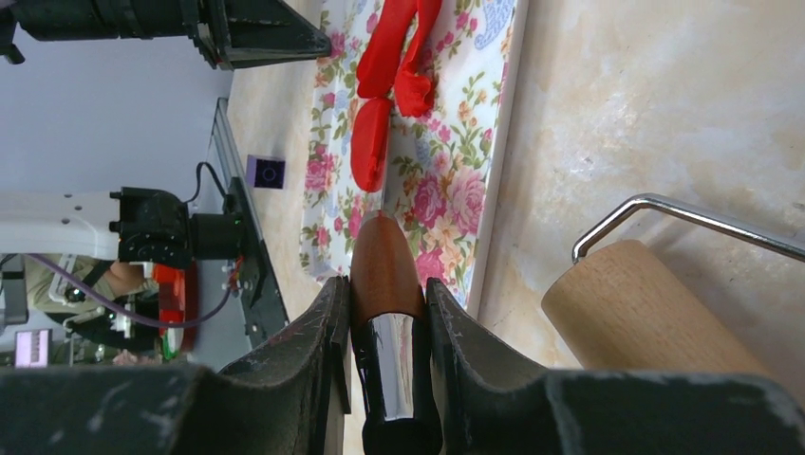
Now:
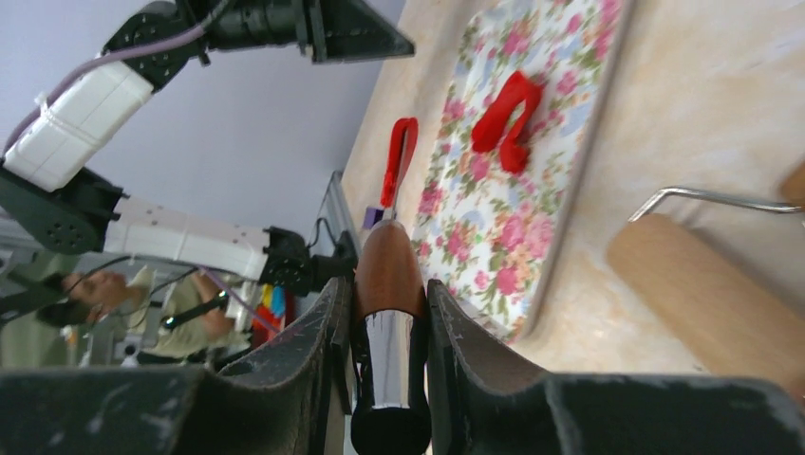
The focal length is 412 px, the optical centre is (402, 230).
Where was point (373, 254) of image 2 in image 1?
moved
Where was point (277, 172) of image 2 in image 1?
[142, 103]
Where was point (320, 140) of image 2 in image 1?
[192, 59]
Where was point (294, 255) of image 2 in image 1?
[158, 226]
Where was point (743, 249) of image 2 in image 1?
[752, 304]
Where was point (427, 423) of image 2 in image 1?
on the gripper
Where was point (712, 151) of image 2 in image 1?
[713, 128]
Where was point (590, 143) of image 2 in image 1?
[521, 93]
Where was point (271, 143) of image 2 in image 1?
[125, 65]
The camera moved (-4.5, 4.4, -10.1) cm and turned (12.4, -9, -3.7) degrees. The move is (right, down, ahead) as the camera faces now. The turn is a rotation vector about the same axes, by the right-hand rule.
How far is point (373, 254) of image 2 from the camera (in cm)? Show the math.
Same point in image 1: it moved, so can't triangulate
Estimated depth ≈ 14.8 cm
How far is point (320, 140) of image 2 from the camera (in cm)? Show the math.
Same point in image 1: (192, 59)
Lens distortion: small
Corrected for the turn = (192, 59) rotated by (-12.4, 9, 3.7) degrees = (285, 154)
Disparity in x = 285 − 320 = -35 px
Pixels from centre = 285 − 402 = -117 px
Depth = (focal length × move right − pixels from centre × move ahead) / disparity = (412 × (-4.5) − (-117) × (-10.1)) / (-35) = (-1854 − 1181.7) / (-35) = -3035.7 / (-35) = 86.7 cm
